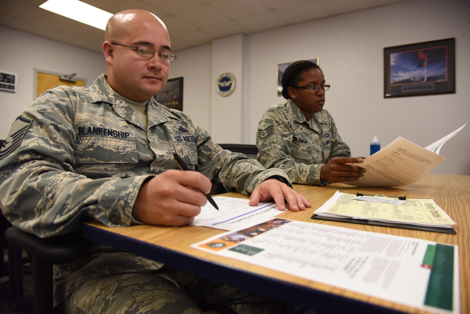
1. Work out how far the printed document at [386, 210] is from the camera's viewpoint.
568mm.
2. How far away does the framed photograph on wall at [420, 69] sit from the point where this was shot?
2222mm.
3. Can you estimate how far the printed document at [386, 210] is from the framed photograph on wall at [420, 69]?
2048mm.
